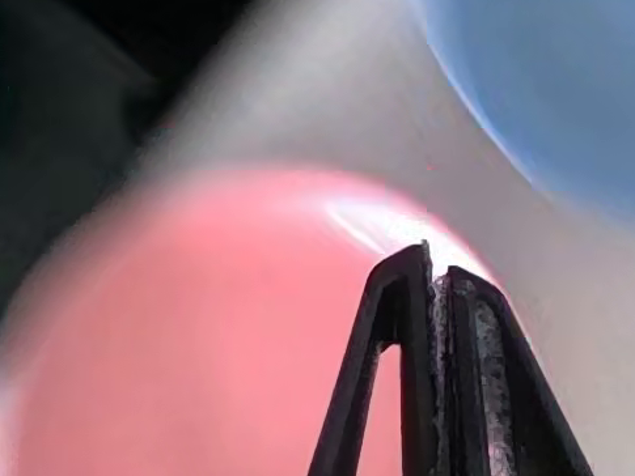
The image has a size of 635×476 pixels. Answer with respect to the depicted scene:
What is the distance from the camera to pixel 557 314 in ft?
1.158

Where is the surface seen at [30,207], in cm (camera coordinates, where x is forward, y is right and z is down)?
(32.0, -10.5, -1.1)

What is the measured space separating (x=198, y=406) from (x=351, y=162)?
11.1 centimetres

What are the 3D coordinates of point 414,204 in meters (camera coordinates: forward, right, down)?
(0.336, 0.038, -0.013)

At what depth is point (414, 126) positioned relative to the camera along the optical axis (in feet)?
1.097

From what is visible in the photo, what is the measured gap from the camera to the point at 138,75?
31.6cm

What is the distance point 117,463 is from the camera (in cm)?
32.8

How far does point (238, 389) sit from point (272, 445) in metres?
0.027

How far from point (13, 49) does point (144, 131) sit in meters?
0.053

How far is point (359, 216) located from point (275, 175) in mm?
36

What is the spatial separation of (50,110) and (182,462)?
0.142 metres

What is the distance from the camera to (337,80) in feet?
1.070

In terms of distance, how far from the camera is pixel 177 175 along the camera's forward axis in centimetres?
32.1

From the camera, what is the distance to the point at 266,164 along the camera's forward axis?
324mm

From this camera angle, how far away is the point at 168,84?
318mm

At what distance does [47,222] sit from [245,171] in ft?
0.247

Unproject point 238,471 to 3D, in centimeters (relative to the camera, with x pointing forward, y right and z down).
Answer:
(33.8, -3.2, 9.4)

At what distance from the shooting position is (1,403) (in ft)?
1.053
